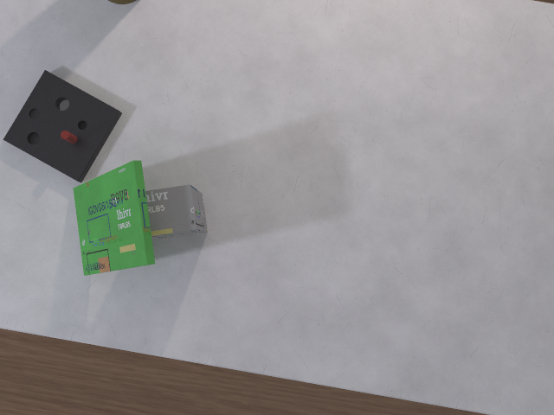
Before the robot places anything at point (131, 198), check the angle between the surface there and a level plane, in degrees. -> 48 degrees
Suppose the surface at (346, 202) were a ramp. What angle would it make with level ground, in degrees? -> 0 degrees
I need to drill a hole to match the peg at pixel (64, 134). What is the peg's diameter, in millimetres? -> 10 millimeters
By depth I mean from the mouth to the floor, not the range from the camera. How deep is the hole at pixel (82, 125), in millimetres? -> 11 millimeters
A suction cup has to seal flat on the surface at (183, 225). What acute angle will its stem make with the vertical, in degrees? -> 0 degrees
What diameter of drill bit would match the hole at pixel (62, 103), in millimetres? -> 17 millimeters
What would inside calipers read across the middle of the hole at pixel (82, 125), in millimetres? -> 11 millimeters
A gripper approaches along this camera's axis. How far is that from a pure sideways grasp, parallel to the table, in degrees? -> 86 degrees
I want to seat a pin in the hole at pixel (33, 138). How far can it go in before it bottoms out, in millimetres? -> 7 millimeters
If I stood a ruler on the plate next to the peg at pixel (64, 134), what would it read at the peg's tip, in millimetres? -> 27 millimeters
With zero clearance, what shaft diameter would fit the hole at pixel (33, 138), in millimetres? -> 15 millimeters
